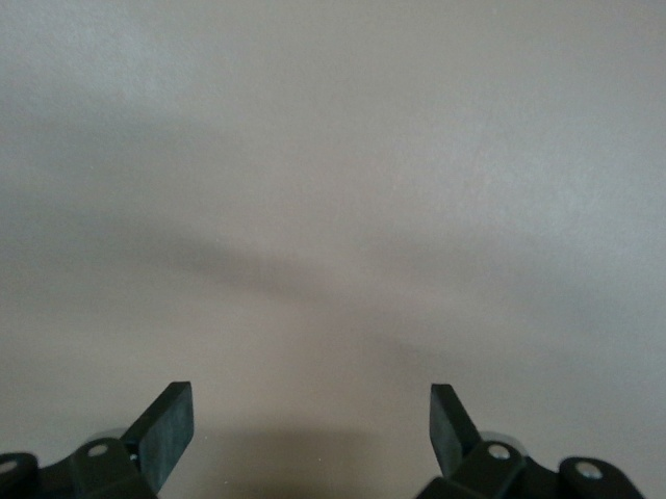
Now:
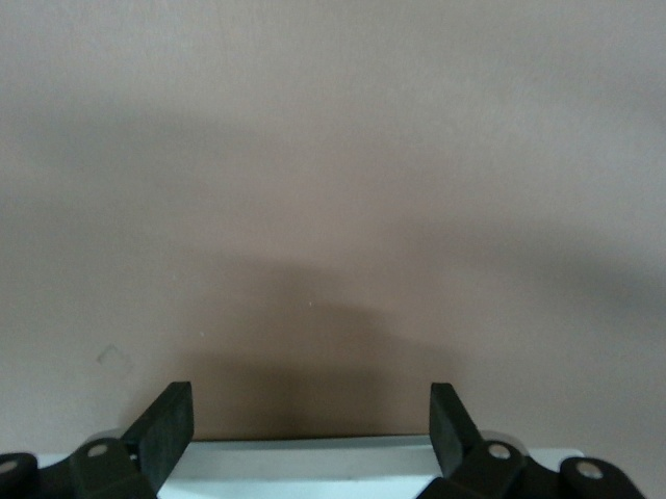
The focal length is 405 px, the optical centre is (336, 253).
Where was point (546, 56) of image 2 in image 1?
[509, 284]
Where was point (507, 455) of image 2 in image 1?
on the gripper
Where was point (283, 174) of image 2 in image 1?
[302, 361]
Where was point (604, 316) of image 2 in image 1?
hidden
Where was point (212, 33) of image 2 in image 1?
[251, 260]
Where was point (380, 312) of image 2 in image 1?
[376, 465]
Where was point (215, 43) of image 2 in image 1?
[253, 267]
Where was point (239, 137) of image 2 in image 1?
[268, 334]
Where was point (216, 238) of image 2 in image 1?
[244, 407]
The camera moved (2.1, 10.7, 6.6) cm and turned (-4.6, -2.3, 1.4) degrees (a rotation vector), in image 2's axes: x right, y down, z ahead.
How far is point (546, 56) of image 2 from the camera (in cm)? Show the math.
Match in image 1: (509, 284)
Lens distortion: small
Corrected for the turn = (509, 284) rotated by (4.6, 2.3, -1.4) degrees = (528, 247)
Parallax in y = 247 − 56 = 191 px
Pixels from centre = 247 − 253 = -6 px
Depth = (focal length × move down − pixels from centre × move ahead) / parallax = (405 × 10.7 − (-6) × 6.6) / 191 = (4333.5 − (-39.6)) / 191 = 4373.1 / 191 = 22.9 cm
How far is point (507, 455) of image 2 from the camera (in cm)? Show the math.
Match in image 1: it moves with the camera, so can't triangulate
Depth by eye ≈ 10.3 cm
